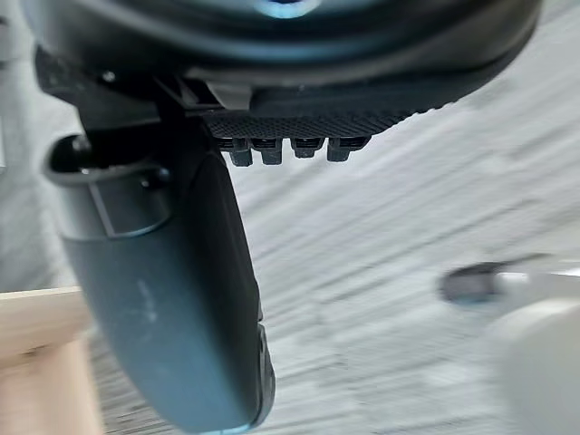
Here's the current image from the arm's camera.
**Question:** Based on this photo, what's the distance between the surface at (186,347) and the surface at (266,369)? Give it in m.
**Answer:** Approximately 0.039 m.

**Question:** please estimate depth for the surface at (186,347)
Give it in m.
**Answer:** Approximately 0.064 m.

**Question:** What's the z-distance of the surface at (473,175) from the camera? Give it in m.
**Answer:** Approximately 0.494 m.

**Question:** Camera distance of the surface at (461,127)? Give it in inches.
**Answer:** Approximately 19.9 in.

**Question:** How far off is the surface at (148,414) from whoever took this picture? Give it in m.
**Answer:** Approximately 0.847 m.

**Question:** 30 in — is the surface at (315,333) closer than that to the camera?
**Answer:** Yes.

